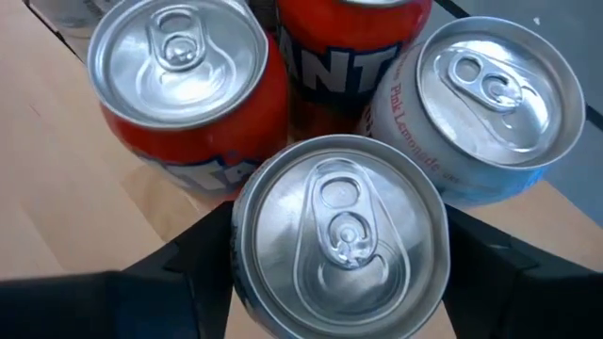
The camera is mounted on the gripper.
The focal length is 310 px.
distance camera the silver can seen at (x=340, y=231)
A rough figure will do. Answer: Roughly 0.08 m from the viewpoint.
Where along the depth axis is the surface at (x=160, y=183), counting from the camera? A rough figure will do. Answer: It's roughly 0.35 m from the lens.
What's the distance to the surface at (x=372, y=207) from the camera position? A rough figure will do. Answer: Looks like 0.08 m.
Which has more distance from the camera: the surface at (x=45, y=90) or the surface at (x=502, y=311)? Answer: I think the surface at (x=45, y=90).
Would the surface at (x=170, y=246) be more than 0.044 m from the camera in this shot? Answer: Yes.
